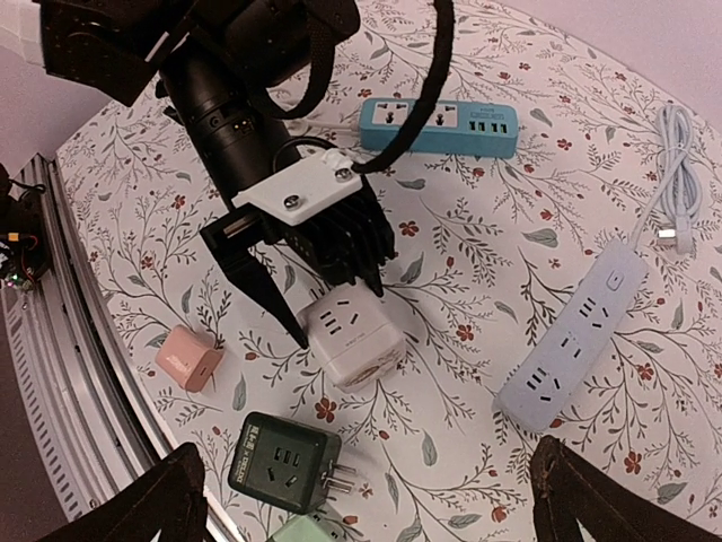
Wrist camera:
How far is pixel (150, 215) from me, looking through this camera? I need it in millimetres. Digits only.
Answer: 393
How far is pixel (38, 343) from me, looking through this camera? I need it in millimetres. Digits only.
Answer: 340
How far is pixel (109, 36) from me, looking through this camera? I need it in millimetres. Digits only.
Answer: 138
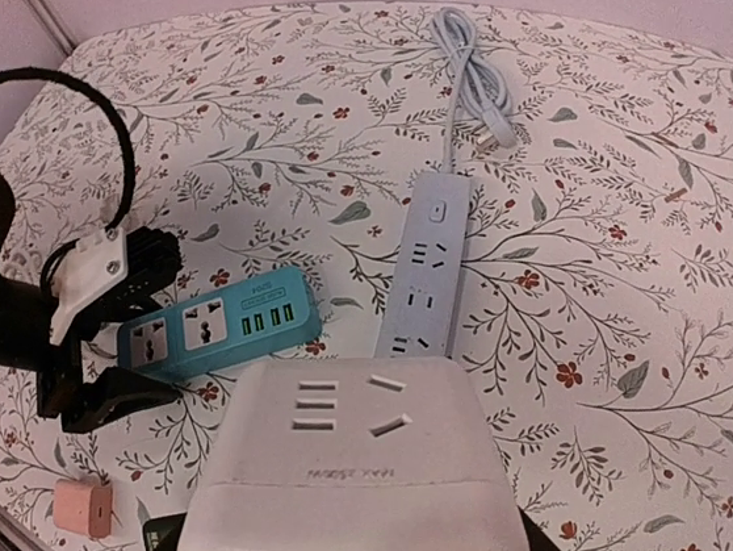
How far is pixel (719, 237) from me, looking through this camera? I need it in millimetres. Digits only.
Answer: 303
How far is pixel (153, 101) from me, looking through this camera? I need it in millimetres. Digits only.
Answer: 500
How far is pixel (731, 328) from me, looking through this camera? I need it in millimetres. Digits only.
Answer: 269
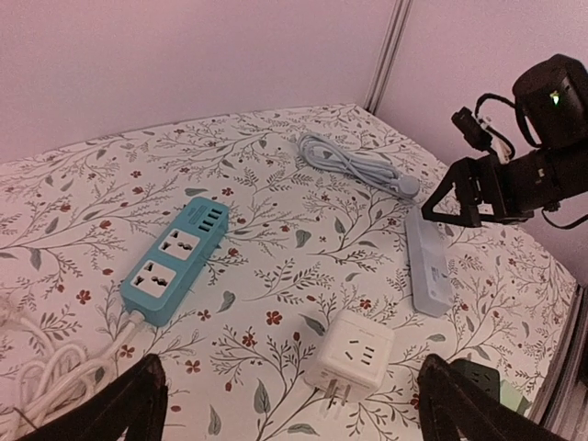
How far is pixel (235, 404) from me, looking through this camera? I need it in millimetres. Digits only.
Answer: 228
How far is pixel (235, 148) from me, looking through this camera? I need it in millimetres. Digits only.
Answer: 520
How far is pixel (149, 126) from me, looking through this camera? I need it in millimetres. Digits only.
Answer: 529
